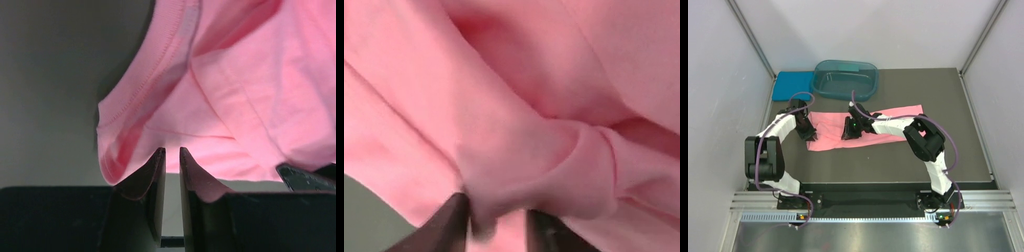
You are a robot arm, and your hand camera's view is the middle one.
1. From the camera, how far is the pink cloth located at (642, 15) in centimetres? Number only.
10.0
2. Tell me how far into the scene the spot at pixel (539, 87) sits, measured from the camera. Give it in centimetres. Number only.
12.3
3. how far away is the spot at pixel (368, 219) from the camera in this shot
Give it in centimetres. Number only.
24.5
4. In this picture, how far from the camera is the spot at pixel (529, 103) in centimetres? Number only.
12.6
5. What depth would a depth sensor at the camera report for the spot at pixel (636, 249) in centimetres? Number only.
12.8
